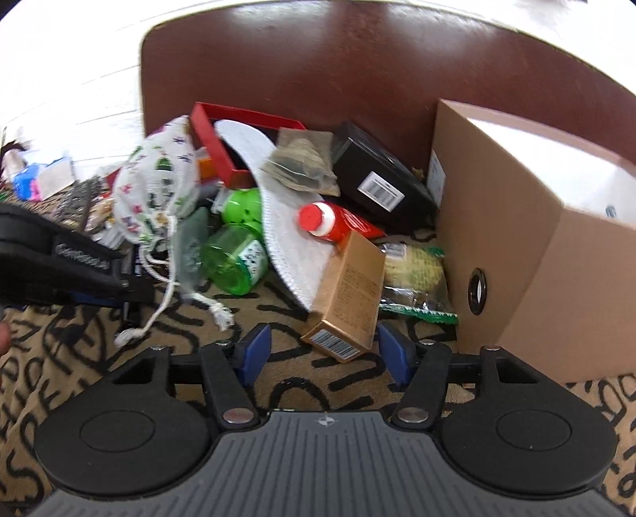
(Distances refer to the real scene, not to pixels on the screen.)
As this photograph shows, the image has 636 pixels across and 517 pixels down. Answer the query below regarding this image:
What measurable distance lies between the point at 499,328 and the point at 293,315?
127 mm

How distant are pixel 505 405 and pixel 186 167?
0.240m

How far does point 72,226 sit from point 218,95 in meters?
0.244

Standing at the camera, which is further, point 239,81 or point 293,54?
point 239,81

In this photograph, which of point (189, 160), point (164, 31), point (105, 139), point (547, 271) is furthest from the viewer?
point (105, 139)

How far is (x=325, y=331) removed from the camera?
14.8 cm

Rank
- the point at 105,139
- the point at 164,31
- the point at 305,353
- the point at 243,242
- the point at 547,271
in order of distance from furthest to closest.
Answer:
the point at 105,139, the point at 164,31, the point at 243,242, the point at 305,353, the point at 547,271

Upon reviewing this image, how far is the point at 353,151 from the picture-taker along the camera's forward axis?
0.773ft

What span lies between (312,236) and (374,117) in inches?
7.90

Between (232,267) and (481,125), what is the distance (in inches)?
11.93

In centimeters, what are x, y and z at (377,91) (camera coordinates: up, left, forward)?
(19.1, -5.9, 30.2)

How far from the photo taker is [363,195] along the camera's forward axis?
0.255 meters

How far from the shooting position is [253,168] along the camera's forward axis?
212 mm

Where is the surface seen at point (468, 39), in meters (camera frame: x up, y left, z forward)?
(0.250, -0.163, 0.244)

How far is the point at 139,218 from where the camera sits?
186 mm

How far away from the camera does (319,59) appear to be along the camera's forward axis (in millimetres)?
291

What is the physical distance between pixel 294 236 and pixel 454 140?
0.513 ft

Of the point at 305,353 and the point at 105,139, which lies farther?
the point at 105,139

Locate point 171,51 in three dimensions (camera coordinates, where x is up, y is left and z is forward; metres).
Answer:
(0.285, 0.214, 0.297)

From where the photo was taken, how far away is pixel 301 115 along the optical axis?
333 mm

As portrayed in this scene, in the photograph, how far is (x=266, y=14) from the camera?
0.264 metres

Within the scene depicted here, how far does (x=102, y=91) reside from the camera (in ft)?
1.116

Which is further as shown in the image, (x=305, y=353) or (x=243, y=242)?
(x=243, y=242)
